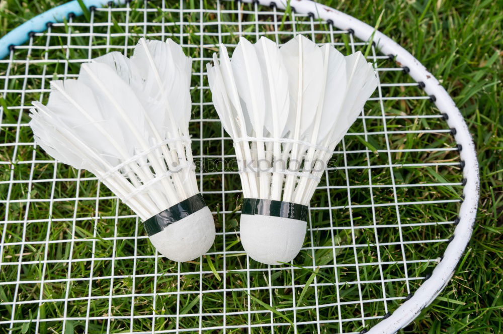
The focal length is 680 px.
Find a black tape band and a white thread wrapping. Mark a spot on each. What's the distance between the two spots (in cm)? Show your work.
Black tape band: at (274, 209), depth ≈ 26.0 cm
White thread wrapping: at (282, 141), depth ≈ 25.9 cm
Offset across the image ≈ 2.6 cm
Depth offset = 26.0 - 25.9 = 0.1 cm
Total distance = √(offset across the image² + depth offset²) = √(2.6² + 0.1²) = 2.6 cm
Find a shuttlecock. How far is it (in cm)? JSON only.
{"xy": [285, 129], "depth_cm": 26.5}
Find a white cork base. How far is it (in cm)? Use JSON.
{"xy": [186, 237], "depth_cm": 26.1}
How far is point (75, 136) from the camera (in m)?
0.26
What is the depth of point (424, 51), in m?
0.34
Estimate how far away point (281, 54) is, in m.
0.27
